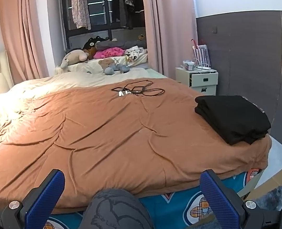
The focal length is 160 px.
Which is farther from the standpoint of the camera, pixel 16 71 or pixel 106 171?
pixel 16 71

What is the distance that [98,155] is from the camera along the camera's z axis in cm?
45.6

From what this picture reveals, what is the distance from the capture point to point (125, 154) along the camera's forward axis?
45.6 centimetres

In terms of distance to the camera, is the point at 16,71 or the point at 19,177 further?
the point at 16,71

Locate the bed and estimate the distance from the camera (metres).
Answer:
(71, 198), 0.336 metres

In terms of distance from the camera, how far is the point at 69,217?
351 millimetres

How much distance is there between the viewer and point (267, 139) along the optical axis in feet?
1.543

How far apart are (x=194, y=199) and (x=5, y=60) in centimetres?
203.0

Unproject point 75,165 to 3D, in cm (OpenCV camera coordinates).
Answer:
(-18.0, 14.0, 42.2)

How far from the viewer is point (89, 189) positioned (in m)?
0.353

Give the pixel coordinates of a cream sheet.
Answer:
(87,79)

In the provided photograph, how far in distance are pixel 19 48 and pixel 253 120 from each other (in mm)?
1983

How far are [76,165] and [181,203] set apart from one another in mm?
323

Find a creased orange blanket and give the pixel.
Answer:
(87, 135)

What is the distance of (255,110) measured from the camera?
20.39 inches

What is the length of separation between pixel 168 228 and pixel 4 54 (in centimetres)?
205.4

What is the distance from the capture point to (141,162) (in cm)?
42.7

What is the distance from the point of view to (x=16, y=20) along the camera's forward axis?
1.151 meters

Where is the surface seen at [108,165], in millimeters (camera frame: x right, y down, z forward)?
(-86, 134, 419)

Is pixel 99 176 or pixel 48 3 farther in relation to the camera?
pixel 48 3
